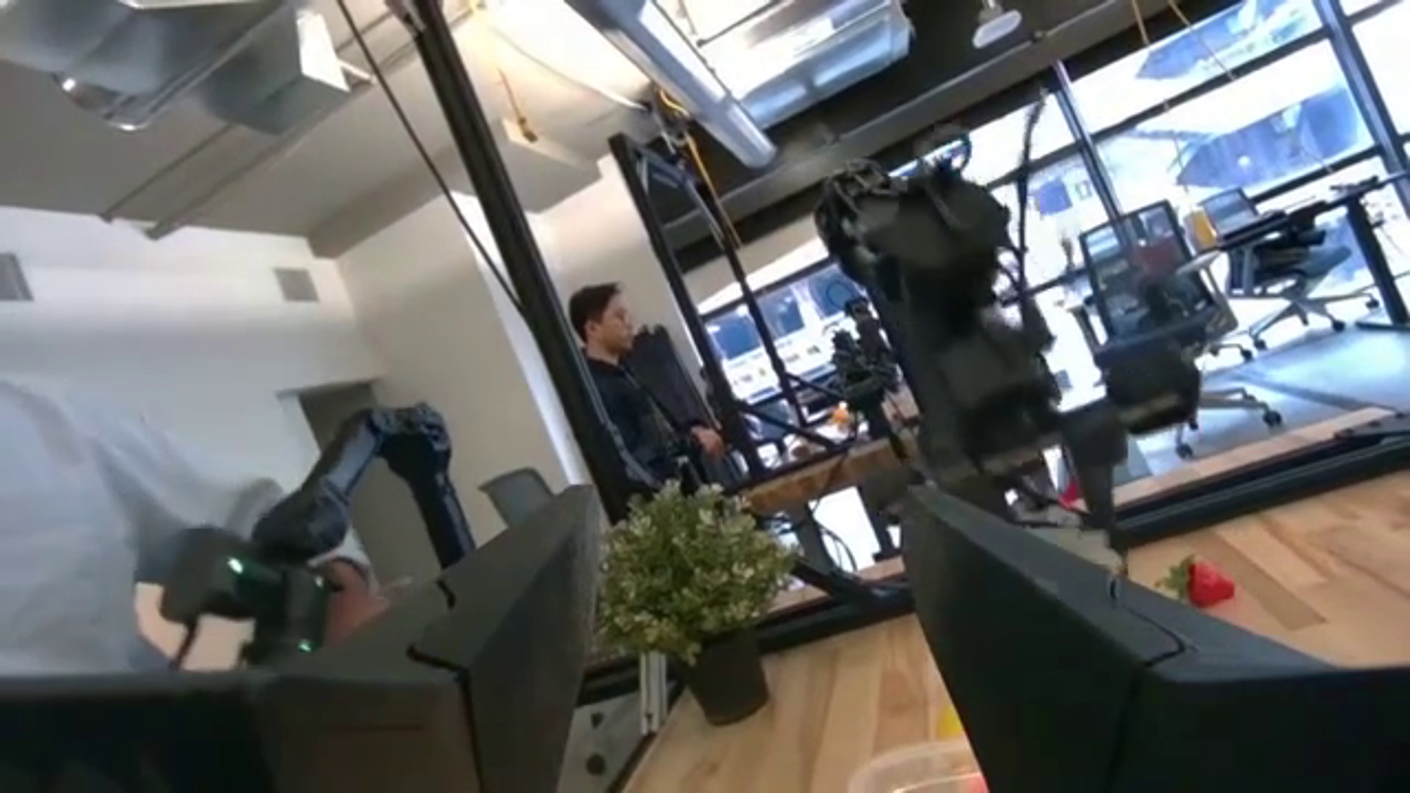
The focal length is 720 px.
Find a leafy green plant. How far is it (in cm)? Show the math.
Position in the image: (697, 569)
Endpoints: (613, 642), (746, 510)
Apparent span = sqrt((746 - 613)^2 + (642 - 510)^2) = 187 px
Physical span ≈ 16.7 cm
Distance from the camera = focal length * physical span / apparent span = 720 * 16.7 / 187 = 64.3 cm
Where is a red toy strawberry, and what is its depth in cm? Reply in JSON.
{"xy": [1197, 582], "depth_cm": 52.9}
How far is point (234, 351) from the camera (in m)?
3.607
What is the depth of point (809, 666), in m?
0.721
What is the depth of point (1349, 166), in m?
3.781
